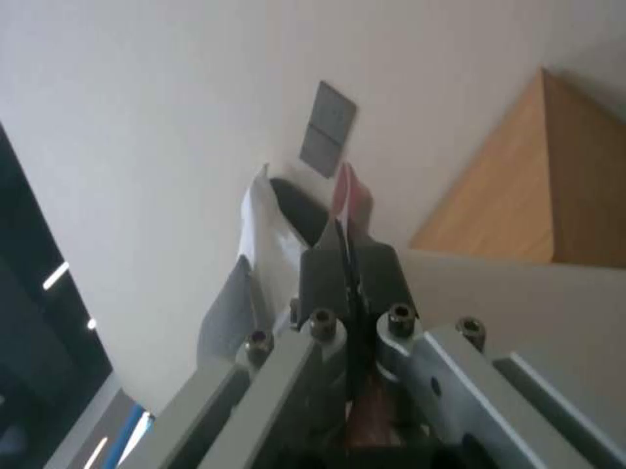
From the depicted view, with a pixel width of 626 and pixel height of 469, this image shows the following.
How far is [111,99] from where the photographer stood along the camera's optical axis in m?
1.028

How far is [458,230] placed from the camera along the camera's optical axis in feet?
1.788

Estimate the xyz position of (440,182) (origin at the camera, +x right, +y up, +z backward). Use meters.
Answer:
(0.276, 0.085, -0.686)

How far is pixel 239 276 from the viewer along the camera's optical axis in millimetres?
788

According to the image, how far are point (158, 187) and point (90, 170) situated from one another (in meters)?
0.416

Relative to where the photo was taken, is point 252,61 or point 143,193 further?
point 143,193

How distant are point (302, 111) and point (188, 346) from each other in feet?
5.224

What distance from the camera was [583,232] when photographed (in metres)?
0.330

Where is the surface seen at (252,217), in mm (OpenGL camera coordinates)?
(-159, 31, -826)

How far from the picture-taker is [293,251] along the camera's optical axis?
0.815 m

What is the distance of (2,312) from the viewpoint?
12.287 feet

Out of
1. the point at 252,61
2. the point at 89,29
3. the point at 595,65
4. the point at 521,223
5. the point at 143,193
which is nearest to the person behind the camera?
the point at 521,223

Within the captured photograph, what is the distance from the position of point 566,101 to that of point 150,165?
1152 millimetres

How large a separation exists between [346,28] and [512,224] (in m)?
0.407

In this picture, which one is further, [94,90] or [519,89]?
[94,90]

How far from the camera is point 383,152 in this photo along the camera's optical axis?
709mm

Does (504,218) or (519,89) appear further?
(519,89)

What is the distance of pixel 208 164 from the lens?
3.218ft

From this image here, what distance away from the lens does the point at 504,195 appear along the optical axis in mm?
439

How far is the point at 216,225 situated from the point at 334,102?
2.026 feet

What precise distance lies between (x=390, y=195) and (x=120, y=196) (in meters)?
1.150

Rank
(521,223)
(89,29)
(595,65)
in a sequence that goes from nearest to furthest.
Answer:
(521,223) → (595,65) → (89,29)

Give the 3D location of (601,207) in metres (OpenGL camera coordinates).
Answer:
(0.335, 0.023, -0.363)
